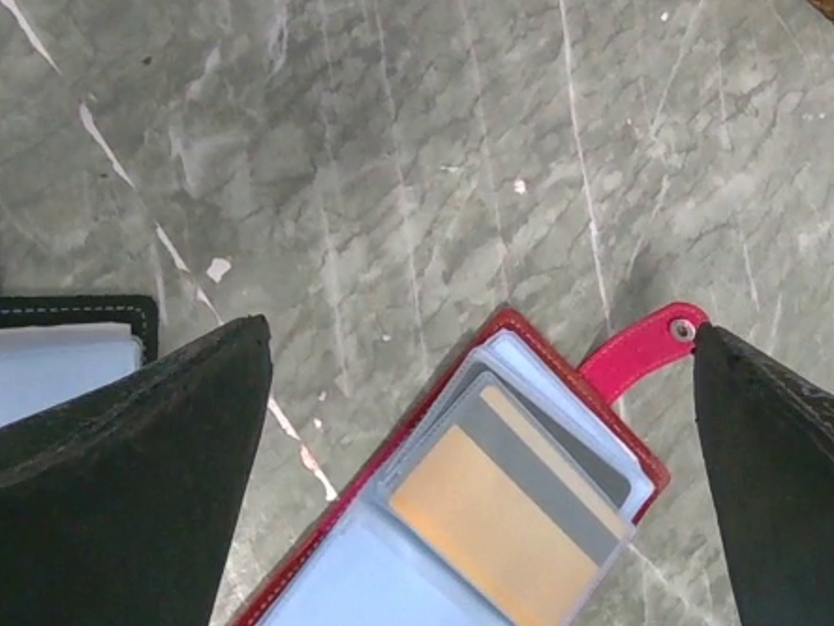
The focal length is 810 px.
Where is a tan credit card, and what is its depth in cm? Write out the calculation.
Pixel: (494, 500)
Opposite edges: (459, 570), (564, 455)
Size in pixels = sqrt((564 - 459)^2 + (570 - 455)^2) = 156 px
Actual size ≈ 5.5 cm
Distance = focal length * actual size / size in pixels = 810 * 5.5 / 156 = 28.6 cm
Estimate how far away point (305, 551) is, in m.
0.266
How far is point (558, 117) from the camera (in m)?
0.313
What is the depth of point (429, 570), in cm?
27.7
